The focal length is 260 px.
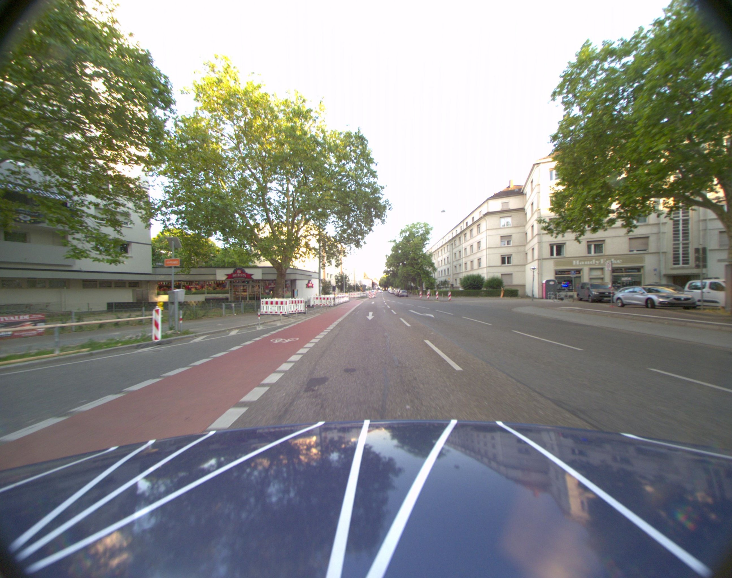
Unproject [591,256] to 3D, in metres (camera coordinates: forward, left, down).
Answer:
(29.07, -25.31, -3.95)

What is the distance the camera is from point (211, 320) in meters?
15.6

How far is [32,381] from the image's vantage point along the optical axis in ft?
17.6

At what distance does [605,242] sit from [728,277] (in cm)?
2290

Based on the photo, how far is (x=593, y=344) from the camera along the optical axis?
25.1ft

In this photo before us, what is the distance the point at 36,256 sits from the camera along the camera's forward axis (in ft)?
61.6

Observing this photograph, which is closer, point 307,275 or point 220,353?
point 220,353

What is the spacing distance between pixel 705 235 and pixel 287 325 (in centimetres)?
4017

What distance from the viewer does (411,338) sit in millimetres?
8725

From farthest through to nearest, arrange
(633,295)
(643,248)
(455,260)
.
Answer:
(455,260), (643,248), (633,295)

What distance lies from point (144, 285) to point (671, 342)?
3577 cm

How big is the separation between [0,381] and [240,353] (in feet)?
14.9

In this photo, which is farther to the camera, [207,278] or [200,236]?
[207,278]

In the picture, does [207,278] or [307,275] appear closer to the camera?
[207,278]

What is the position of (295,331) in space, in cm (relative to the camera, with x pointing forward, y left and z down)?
(1109, 309, 172)

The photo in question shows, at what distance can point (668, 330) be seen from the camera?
10.1m

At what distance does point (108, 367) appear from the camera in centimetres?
636

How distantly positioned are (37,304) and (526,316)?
3374 centimetres

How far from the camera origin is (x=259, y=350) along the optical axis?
7.58m

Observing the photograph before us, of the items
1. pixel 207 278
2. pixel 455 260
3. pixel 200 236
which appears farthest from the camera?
pixel 455 260

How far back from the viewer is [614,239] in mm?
28249

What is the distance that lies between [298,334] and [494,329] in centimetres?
786

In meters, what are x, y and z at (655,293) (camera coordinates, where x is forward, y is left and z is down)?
(15.55, -17.41, 0.11)
